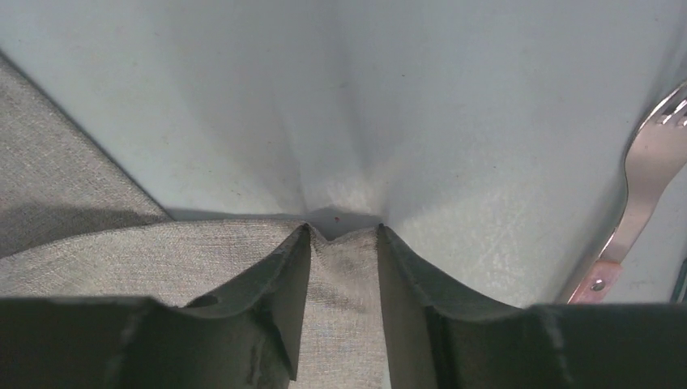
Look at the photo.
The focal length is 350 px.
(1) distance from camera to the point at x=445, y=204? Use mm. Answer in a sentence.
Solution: The point at x=445, y=204 has a depth from the camera of 143 mm.
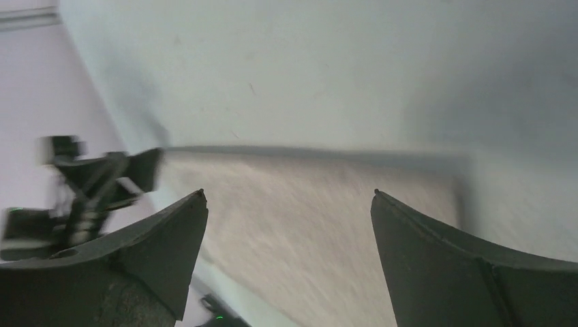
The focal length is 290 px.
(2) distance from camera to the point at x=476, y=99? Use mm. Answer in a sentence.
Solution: The point at x=476, y=99 has a depth from the camera of 122 mm.
